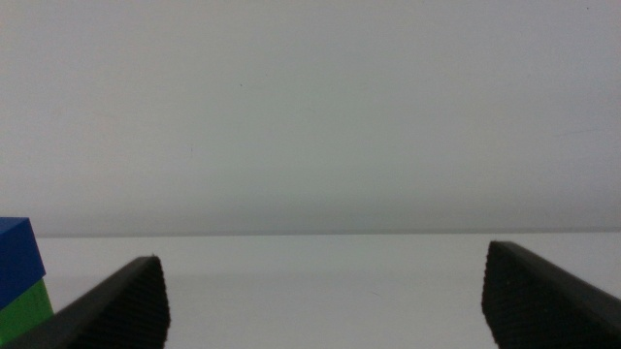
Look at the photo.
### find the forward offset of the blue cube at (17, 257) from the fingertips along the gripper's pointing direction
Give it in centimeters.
17.8 cm.

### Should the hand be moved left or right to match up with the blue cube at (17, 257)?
Left.

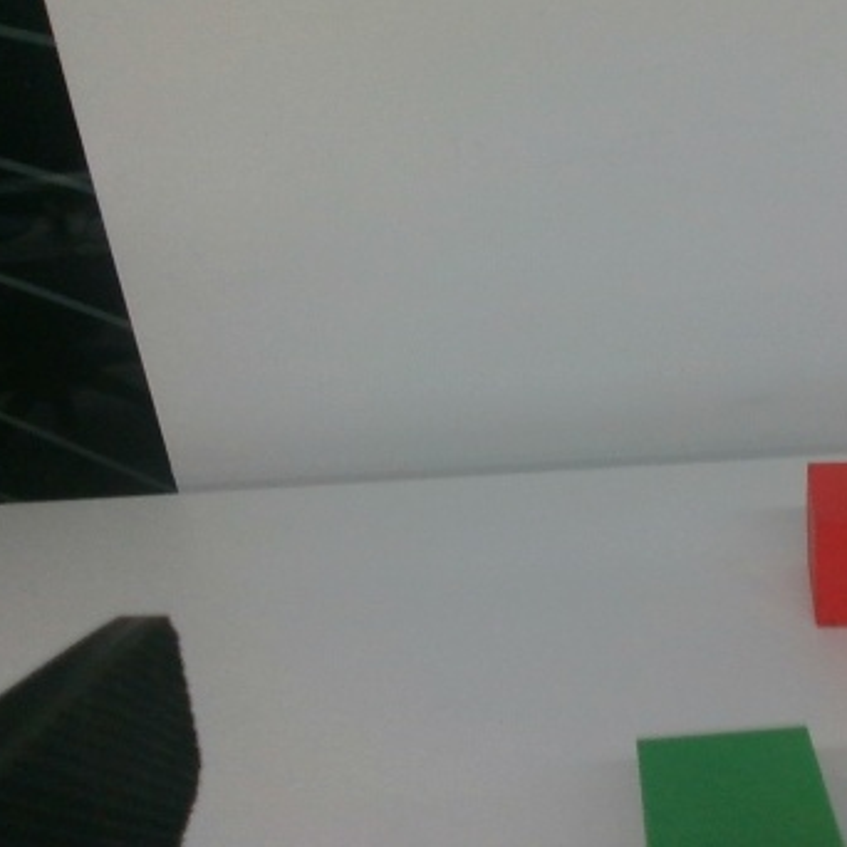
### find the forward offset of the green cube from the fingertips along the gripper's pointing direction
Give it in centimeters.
14.2 cm.

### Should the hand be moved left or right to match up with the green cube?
Right.

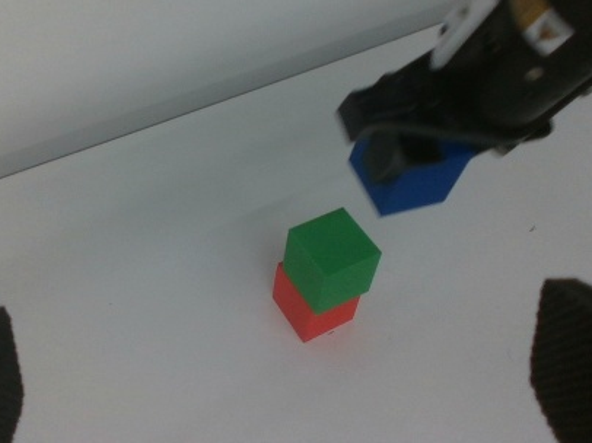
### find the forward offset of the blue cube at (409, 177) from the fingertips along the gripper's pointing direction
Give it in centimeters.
23.7 cm.

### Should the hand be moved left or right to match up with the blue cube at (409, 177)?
Right.

